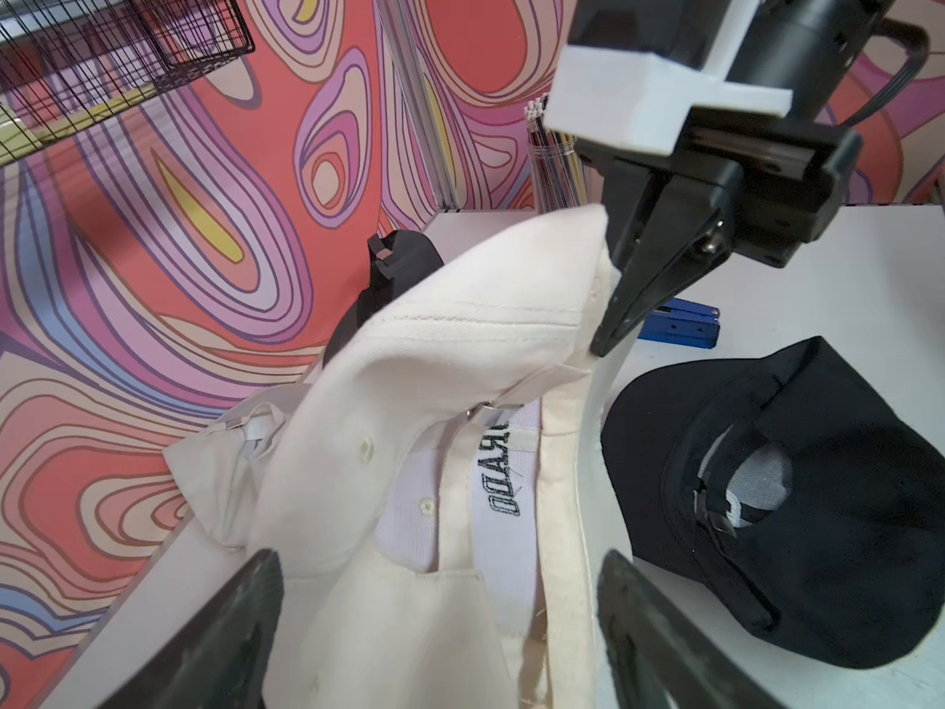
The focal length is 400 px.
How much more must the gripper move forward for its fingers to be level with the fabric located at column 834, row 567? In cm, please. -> Looks like 10.7 cm.
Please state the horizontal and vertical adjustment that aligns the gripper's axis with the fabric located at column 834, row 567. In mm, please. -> The alignment correction needed for the fabric located at column 834, row 567 in gripper coordinates is 262 mm to the right and 148 mm down.
